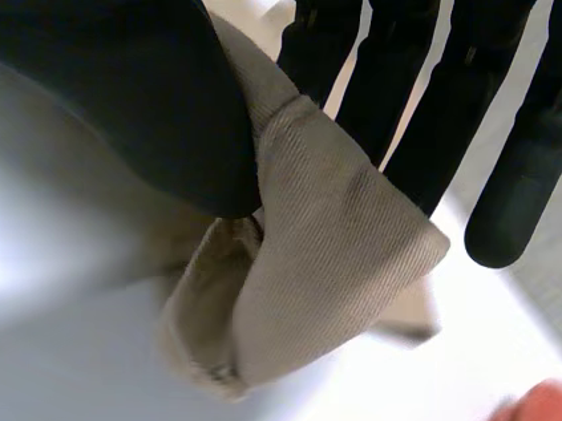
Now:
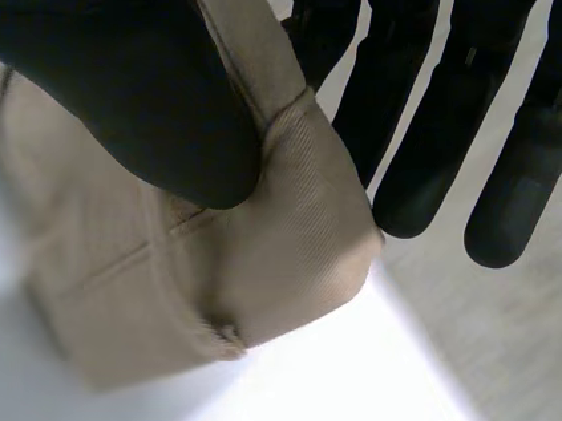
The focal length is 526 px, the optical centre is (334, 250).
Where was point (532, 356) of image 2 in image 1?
out of view
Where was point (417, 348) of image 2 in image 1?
[501, 285]
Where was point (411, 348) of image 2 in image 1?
[494, 284]
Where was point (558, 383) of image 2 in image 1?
out of view
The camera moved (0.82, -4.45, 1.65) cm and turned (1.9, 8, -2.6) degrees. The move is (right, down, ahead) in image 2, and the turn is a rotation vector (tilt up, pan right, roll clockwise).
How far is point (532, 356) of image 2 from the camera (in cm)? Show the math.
In image 1: out of view, so can't triangulate
Depth ≈ 56.5 cm
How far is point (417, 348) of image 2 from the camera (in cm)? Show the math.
In image 1: (501, 285)
Lens distortion: small
With the camera's turn undone = (501, 285) rotated by (-1.9, -8, 2.6) degrees = (421, 307)
Disparity in y = 307 − 348 = -41 px
Pixels from centre = 307 − 250 = 57 px
Depth = (focal length × move down − pixels from centre × move ahead) / disparity = (526 × (-4.45) − 57 × 1.65) / (-41) = (-2340.7 − 94.05) / (-41) = -2434.75 / (-41) = 59.4 cm
